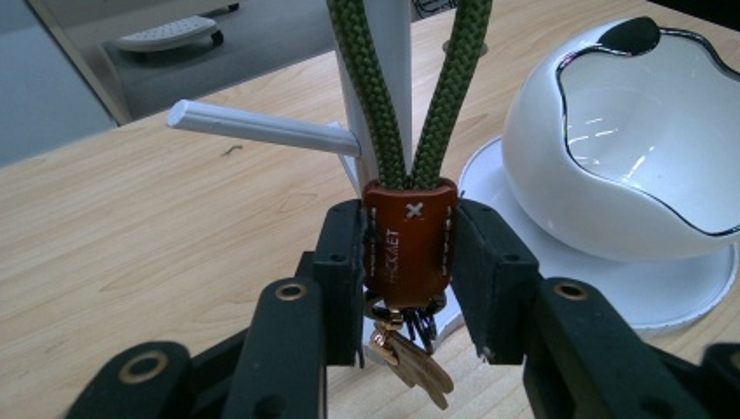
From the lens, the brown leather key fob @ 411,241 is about 0.092 meters away.
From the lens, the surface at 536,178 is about 0.193 meters away.
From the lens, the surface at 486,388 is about 0.196 meters away.
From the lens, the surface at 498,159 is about 0.288 meters away.
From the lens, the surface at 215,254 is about 0.259 meters away.
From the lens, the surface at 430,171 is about 0.092 meters away.
